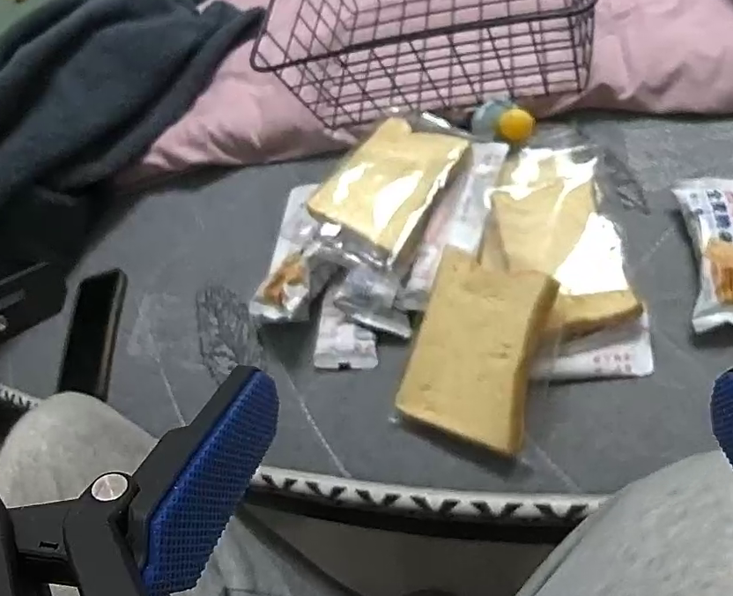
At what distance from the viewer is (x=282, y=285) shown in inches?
17.53

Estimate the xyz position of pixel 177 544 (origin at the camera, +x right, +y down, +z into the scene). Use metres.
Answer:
(-0.033, 0.041, 0.081)

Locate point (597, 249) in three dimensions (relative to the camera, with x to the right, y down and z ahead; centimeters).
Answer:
(17.0, -3.3, 37.4)

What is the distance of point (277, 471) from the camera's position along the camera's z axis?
422 millimetres

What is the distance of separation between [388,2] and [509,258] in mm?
332

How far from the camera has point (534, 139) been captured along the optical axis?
1.412 feet

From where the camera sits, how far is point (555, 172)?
15.89 inches

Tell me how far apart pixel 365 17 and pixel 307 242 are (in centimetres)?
26.7

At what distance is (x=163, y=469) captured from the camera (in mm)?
88

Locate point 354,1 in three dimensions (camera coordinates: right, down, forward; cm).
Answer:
(-2.6, -32.8, 54.7)

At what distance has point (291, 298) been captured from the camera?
1.440ft

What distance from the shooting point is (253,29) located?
602mm

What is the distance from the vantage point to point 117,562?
66 millimetres

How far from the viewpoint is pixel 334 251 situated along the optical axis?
0.437 m
